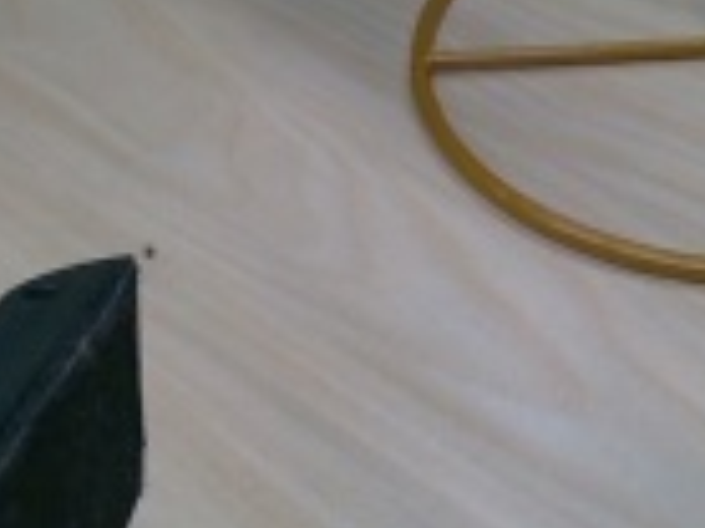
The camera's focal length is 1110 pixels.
**Depth check: is pixel (540, 17) in front of pixel (535, 342) from the camera's point of view? Reply YES or NO.**
NO

**Depth-wise, pixel (73, 159) or pixel (646, 246): which comes first?**
Pixel (646, 246)

**What depth would a depth sensor at the camera report for pixel (509, 139) (centimeters)? A rough figure will do.**
Approximately 27 cm

**Depth of pixel (38, 464) from the viewer (centimeters)? A rough figure will do.**
Approximately 8 cm

**Camera distance of pixel (550, 464) (centimeters)? A rough figure will do.**
Approximately 21 cm

**If you measured straight from pixel (540, 17) to pixel (73, 159) with a ruler, what would you get (centimeters)? A rough figure will do.**
Approximately 13 cm

**Determine the distance from pixel (509, 139) to pixel (646, 246). [centimeters] A rough figure will do.**
Approximately 5 cm

